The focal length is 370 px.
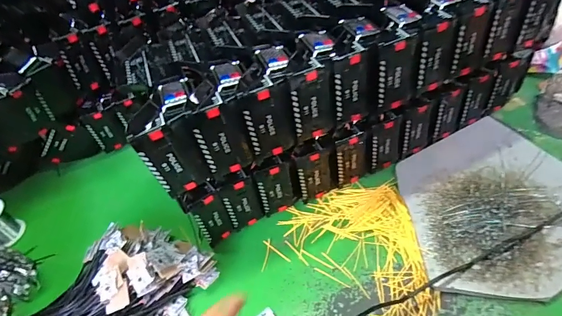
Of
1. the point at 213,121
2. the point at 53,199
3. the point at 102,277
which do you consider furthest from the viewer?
the point at 53,199

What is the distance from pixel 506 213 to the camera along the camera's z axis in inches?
19.69

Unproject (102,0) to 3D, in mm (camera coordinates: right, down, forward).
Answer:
(-269, -237, 550)

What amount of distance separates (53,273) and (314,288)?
0.420 m

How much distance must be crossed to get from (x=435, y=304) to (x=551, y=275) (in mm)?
142

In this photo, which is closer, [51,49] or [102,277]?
[102,277]

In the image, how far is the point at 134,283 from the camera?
1.550ft

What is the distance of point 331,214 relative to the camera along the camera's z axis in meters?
0.558

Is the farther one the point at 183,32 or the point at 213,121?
the point at 183,32

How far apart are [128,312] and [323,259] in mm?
268

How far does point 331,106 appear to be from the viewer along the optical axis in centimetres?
44.7

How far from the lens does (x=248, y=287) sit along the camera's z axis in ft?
1.634

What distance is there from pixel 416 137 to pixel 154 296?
0.448 metres

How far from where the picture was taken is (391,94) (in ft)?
1.539

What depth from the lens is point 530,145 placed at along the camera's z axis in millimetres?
574

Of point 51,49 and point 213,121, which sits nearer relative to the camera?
point 213,121

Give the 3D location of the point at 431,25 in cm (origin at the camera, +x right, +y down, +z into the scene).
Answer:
(17.8, -15.7, 43.1)

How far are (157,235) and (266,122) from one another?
0.269m

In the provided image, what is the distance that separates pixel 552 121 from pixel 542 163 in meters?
0.126

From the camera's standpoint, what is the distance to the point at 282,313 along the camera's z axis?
1.533ft

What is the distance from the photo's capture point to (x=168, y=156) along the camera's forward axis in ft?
1.321

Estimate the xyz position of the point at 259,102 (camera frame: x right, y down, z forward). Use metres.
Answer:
(-0.023, -0.061, 0.399)

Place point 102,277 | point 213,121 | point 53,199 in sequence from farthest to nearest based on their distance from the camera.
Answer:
point 53,199 > point 102,277 > point 213,121
